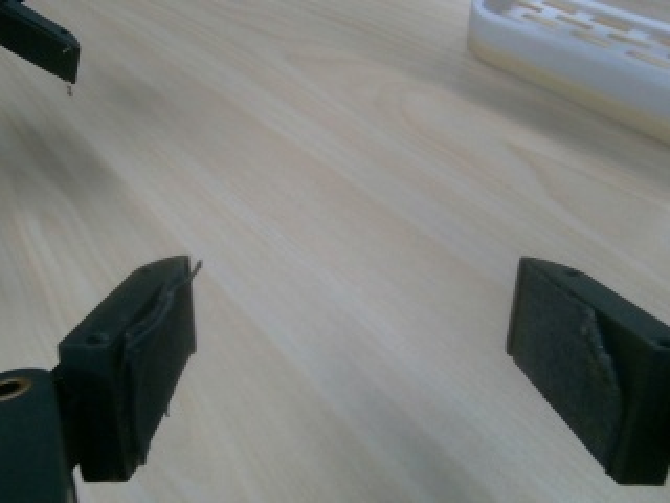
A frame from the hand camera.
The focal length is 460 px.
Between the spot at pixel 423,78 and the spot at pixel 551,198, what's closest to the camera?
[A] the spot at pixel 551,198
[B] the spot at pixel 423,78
A
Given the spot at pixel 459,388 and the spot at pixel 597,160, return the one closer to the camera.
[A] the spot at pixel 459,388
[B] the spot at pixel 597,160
A
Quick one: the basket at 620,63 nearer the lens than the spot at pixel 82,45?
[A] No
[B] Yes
B
